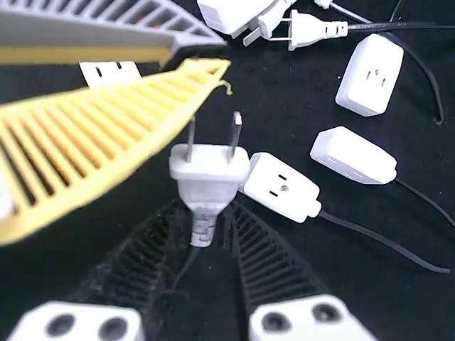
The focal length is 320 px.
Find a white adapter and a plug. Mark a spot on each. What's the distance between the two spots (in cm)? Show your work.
White adapter: at (370, 77), depth ≈ 21.5 cm
Plug: at (209, 172), depth ≈ 10.5 cm
Difference in the image plane ≈ 11.9 cm
Depth difference = 21.5 - 10.5 = 11.0 cm
Straight-line distance = sqrt(difference in the image plane^2 + depth difference^2) = sqrt(11.9^2 + 11.0^2) = 16.2 cm
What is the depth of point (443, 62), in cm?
24.5
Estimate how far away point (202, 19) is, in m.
0.213
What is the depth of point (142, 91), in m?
0.071
